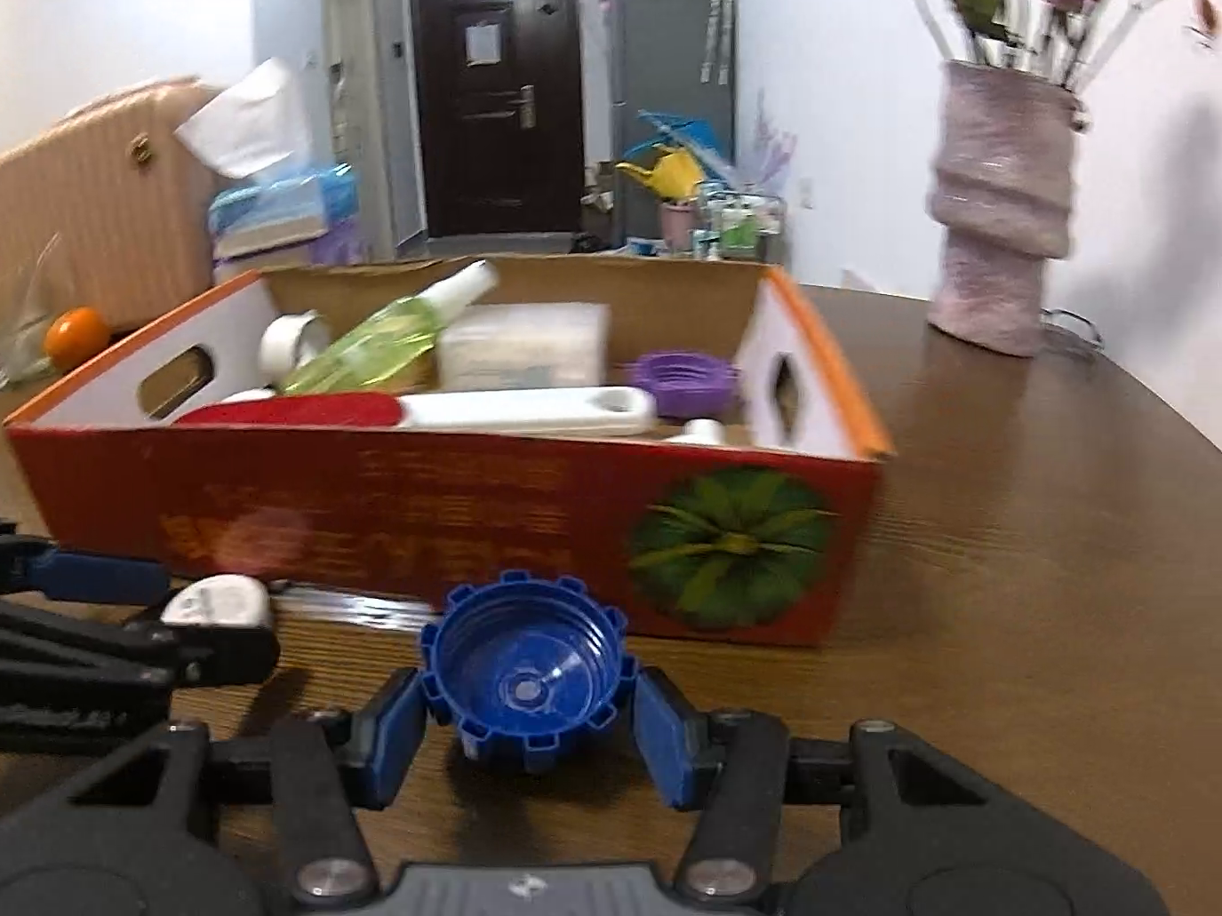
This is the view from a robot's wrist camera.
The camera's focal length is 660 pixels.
Input: Filling the blank in 'the purple lid is to the ___ of the green bottle at [372, 353]', which word makes it true, right or left?
Output: right
Input: To crop away whatever lies beyond the purple lid, on the side opposite the green bottle at [372, 353], which edge of the image would you trim, left or right?
Output: right
